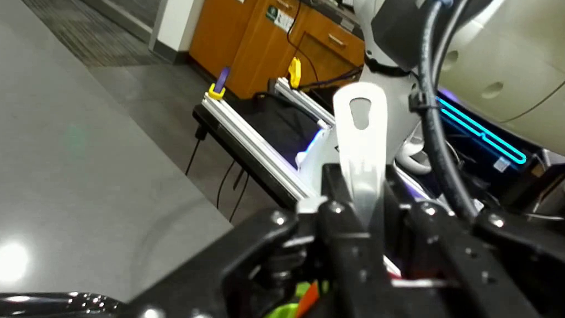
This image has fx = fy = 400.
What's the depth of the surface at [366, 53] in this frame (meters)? About 0.595 m
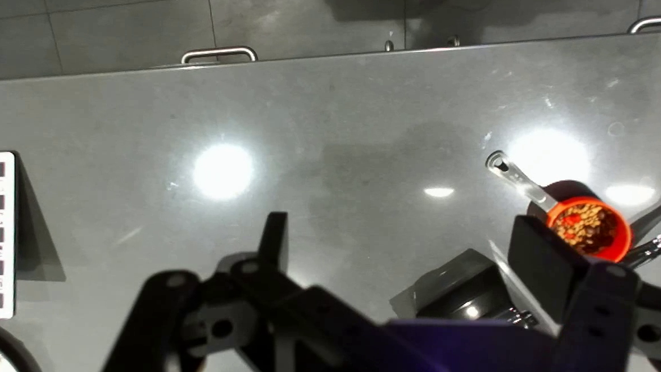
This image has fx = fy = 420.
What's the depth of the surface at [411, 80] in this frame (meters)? About 0.392 m
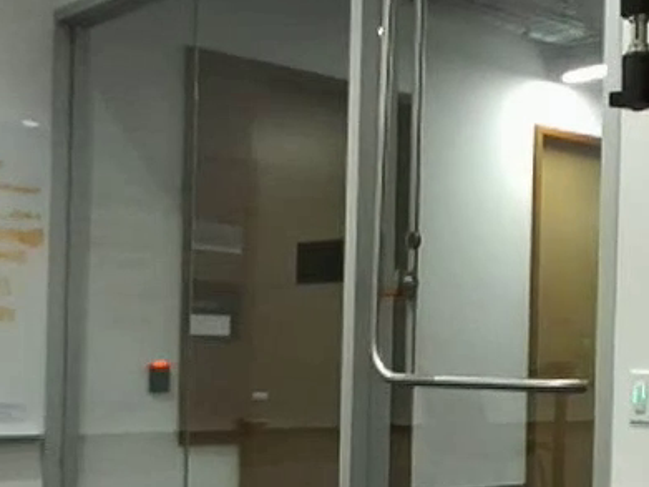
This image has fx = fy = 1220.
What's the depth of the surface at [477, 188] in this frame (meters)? About 3.874 m
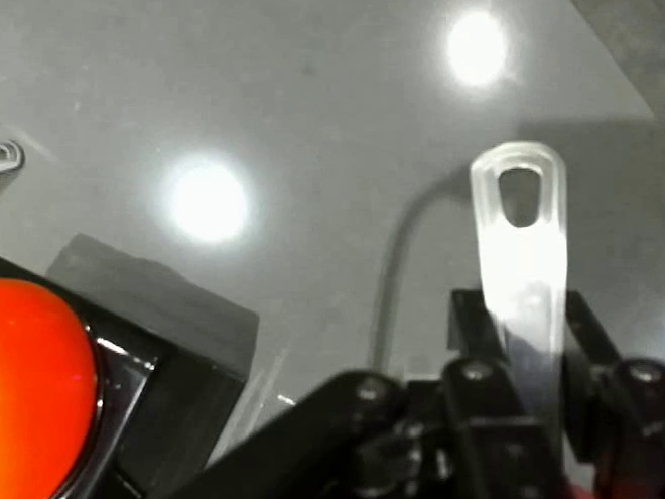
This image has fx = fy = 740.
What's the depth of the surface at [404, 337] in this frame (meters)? About 0.323 m
